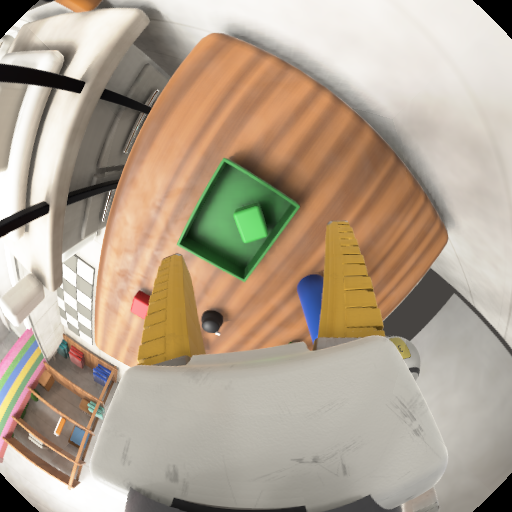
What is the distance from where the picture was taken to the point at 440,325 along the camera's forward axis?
4.903 ft

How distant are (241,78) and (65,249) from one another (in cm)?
65.0

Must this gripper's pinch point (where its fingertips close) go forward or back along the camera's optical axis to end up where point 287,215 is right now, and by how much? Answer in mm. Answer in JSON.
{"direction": "forward", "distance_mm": 106}

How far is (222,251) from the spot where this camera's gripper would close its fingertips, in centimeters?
16.0

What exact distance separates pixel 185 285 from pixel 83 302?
2095mm

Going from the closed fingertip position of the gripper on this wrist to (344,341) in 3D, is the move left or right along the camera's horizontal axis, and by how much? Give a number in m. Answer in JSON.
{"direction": "right", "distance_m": 0.028}

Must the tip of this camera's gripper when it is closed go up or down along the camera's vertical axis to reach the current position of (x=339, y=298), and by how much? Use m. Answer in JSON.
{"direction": "down", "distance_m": 0.021}

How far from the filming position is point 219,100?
0.22 m

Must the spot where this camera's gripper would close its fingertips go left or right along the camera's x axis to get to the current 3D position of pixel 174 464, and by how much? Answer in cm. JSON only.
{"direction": "left", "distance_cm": 1.6}

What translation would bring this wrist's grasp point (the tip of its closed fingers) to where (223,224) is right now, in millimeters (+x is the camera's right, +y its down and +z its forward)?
(-48, -44, 131)

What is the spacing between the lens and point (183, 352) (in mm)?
69

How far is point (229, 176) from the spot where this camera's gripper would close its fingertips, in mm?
152

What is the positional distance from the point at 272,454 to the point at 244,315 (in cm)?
37.2

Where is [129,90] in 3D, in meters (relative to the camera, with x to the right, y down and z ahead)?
(-0.322, -0.422, 0.318)

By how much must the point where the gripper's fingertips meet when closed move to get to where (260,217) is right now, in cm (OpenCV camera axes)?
(0.7, -4.8, 9.9)

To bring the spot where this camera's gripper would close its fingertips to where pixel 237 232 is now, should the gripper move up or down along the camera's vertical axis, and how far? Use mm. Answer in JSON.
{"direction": "up", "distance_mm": 32}

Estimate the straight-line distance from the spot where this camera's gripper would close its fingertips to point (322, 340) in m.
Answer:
0.12

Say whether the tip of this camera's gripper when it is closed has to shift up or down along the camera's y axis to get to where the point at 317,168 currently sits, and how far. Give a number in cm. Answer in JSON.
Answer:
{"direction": "up", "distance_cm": 12.5}

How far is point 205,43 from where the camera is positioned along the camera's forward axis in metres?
0.17

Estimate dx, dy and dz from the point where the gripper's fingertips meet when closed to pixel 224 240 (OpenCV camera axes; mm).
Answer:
(-48, -20, 143)
